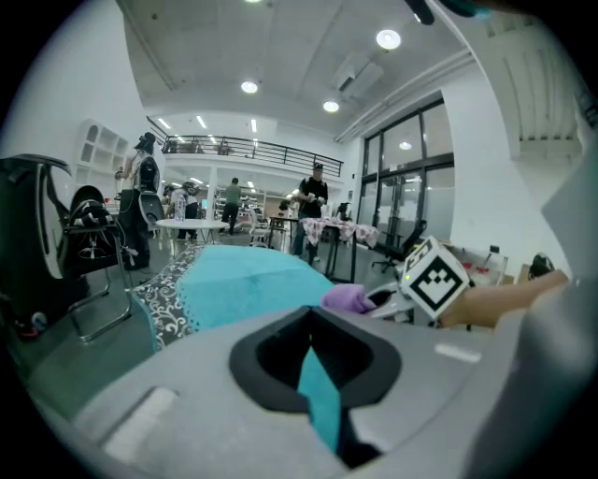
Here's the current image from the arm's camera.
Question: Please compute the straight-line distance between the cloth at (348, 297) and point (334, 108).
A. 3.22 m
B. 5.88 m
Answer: B

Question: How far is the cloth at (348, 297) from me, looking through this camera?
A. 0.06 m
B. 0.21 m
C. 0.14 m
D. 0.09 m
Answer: B

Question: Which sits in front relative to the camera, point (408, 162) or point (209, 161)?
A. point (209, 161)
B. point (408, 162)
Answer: B

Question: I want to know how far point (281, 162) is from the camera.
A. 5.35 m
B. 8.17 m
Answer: A

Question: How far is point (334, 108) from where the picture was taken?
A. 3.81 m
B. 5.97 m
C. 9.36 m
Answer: A

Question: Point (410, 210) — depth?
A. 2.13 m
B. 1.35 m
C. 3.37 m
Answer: C

